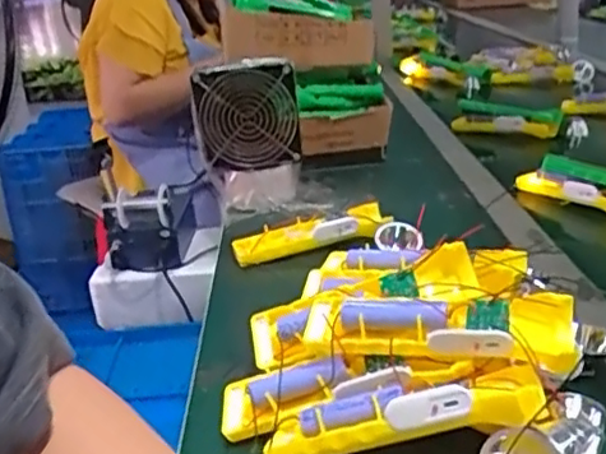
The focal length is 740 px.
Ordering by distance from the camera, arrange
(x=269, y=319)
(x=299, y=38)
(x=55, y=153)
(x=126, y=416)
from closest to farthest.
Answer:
(x=126, y=416) → (x=269, y=319) → (x=299, y=38) → (x=55, y=153)

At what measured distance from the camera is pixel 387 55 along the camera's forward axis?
5.644 ft

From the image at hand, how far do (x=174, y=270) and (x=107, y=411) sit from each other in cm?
80.2

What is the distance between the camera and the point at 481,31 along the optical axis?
2474 mm

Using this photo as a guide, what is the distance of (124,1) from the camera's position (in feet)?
5.123

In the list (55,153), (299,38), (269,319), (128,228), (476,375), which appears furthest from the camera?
(55,153)

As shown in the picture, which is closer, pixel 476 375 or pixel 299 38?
pixel 476 375

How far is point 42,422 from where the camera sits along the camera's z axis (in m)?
0.317

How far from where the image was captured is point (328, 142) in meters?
0.982

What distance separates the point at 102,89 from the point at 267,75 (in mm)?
805

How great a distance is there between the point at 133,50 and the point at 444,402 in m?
1.302

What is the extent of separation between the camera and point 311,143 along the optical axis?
3.248 feet

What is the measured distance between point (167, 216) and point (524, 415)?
83.4cm

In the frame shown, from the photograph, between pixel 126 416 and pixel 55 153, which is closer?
pixel 126 416

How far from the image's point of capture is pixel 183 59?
1.614 m

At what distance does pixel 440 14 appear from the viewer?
2.547 meters

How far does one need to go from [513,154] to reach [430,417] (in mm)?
699

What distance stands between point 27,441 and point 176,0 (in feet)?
4.790

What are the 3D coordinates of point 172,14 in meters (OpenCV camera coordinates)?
(-0.279, -0.457, 1.601)

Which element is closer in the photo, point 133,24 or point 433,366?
point 433,366

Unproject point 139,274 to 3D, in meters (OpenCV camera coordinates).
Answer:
(-0.259, 0.076, 1.186)

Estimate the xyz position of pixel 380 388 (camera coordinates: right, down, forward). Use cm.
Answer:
(4.6, 9.6, 43.7)
